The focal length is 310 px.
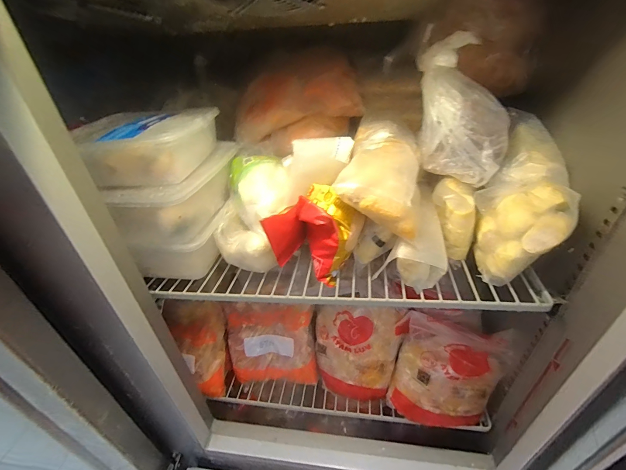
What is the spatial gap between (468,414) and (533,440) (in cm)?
9.4

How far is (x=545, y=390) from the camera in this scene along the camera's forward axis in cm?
38.2

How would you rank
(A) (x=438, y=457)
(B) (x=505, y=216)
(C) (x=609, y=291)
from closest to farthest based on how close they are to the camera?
(C) (x=609, y=291)
(B) (x=505, y=216)
(A) (x=438, y=457)

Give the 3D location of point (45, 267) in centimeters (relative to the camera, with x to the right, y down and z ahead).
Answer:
(-28.1, 3.5, 32.5)

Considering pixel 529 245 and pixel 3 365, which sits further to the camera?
pixel 3 365

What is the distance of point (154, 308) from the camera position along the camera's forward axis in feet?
1.356

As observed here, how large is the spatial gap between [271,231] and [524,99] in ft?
1.321

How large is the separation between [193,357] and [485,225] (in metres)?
0.498

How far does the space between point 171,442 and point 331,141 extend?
0.590 meters

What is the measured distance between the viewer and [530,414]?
41.1 cm

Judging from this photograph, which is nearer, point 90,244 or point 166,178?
point 90,244

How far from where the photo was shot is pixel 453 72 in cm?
34.4

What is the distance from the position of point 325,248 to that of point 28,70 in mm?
311

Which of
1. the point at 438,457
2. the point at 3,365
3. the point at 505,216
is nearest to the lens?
the point at 505,216

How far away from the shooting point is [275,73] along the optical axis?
0.494 metres

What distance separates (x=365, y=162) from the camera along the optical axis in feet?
1.140

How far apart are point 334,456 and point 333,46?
28.21 inches

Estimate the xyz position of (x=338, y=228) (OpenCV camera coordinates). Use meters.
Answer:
(0.029, -0.008, 0.363)

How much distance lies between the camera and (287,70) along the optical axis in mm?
486

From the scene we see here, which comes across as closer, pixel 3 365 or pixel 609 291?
pixel 609 291

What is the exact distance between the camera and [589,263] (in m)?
0.317

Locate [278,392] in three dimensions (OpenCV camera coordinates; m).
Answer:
(-0.064, 0.295, 0.582)

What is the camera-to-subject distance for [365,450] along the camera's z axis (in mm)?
539
